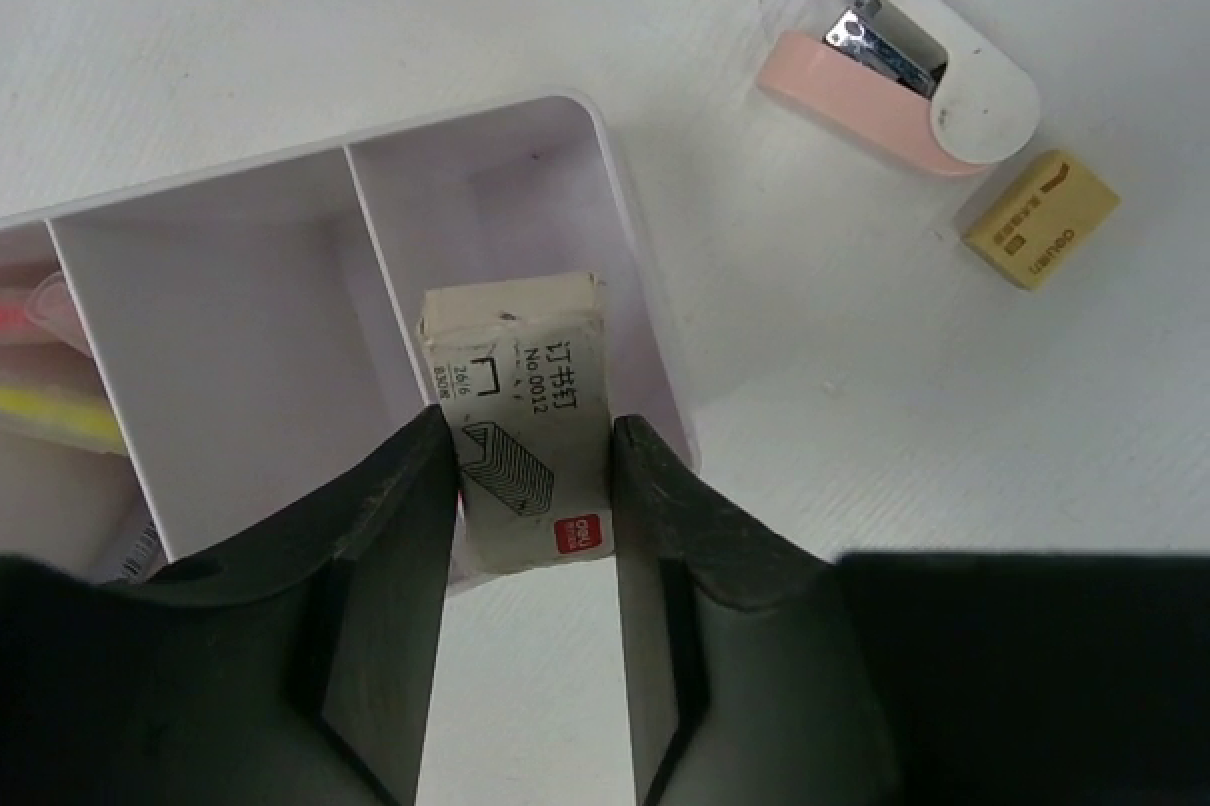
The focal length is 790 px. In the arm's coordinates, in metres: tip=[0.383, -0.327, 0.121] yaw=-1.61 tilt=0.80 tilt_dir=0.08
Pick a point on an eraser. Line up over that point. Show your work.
Eraser: at (1057, 205)
Going straight down, the gripper lands at: (532, 426)
Gap right in the image ≈ 0.128 m
Gap up in the image ≈ 0.049 m
Image right, in the arm's axes = (cos(yaw), sin(yaw)) = (cos(-1.61), sin(-1.61)) = (-0.039, -0.999)
Image up, in the arm's axes = (-sin(yaw), cos(yaw)) = (0.999, -0.039)
Move = gap right × image right + gap up × image up = 0.128 × (-0.039, -0.999) + 0.049 × (0.999, -0.039) = (0.044, -0.130) m
Goal = tip + move = (0.383, -0.327) + (0.044, -0.130) = (0.427, -0.457) m
Length of the move = √(0.044² + (-0.130)²) = 0.137 m
Lined up to begin with (within 0.02 m)? 0.137 ≥ 0.02, so no
